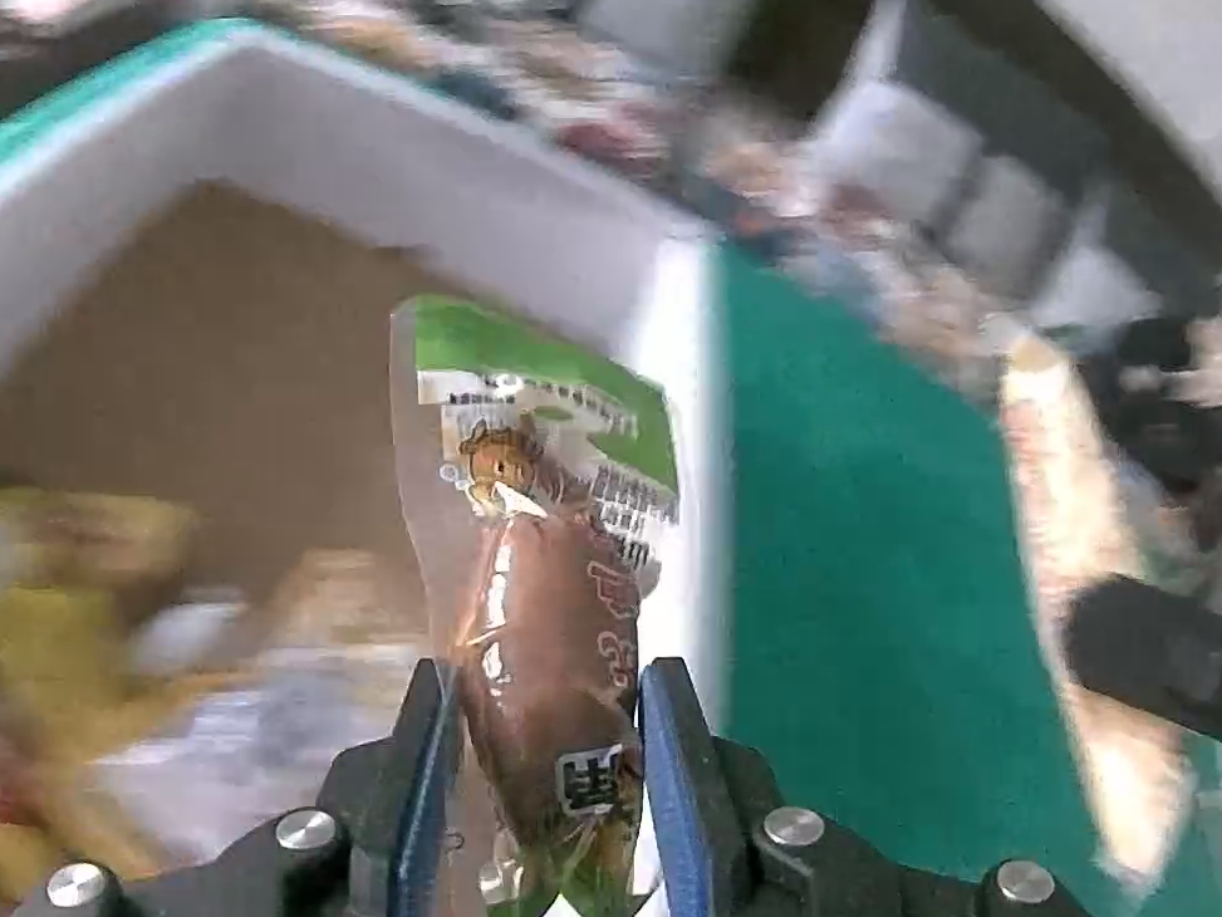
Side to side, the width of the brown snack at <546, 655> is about 3.0 centimeters.
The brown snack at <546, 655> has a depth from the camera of 12.3 centimeters.
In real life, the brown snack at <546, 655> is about 5.7 centimeters long.
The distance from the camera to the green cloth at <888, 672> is 43.9 centimeters.
